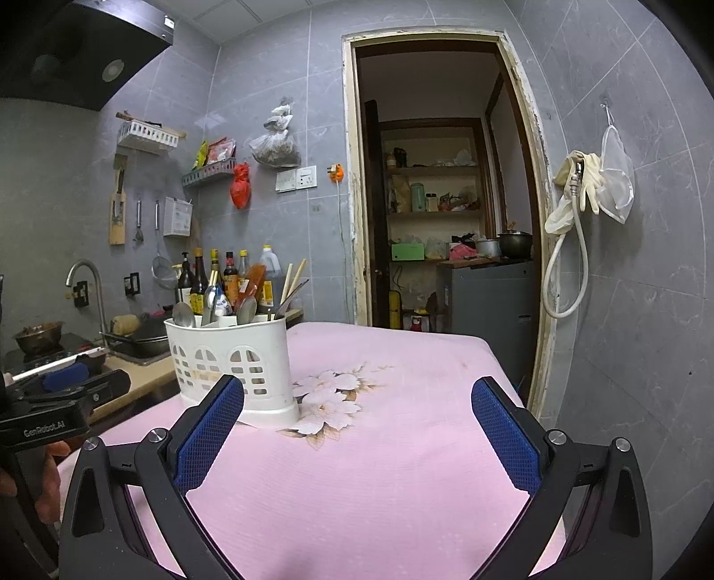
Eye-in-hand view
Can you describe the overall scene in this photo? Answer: This is a kitchen with grey tiled walls, with a sink and a range hood on the left and a cloth-covered table in the foreground. A white holder full of utensils stands on the table, with several bottles behind it. An open doorway at the back leads to a room with shelves of household items, and black gripper jaws with blue pads frame the bottom of the view.
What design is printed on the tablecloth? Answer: The tablecloth has a print of large pale flowers with brownish leaves.
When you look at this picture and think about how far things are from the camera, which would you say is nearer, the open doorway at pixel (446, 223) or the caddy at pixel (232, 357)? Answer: the caddy
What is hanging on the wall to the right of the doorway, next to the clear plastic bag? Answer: A pair of pale rubber gloves hangs next to the bag, along with a white hose.
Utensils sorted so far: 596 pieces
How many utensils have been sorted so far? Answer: So far, 596 pieces have been sorted.
